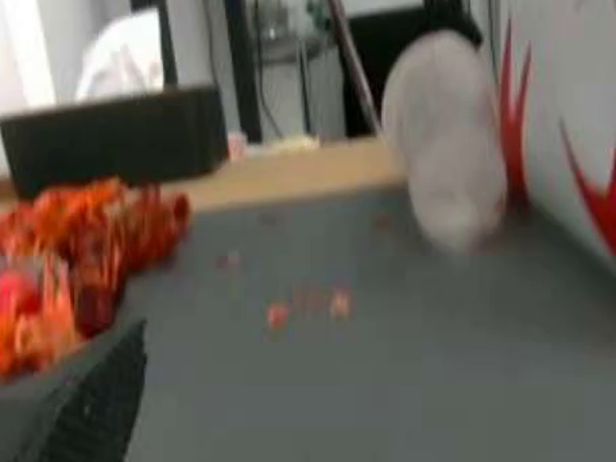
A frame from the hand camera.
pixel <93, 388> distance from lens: 103mm
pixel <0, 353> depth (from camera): 316mm
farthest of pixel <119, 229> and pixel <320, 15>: pixel <320, 15>
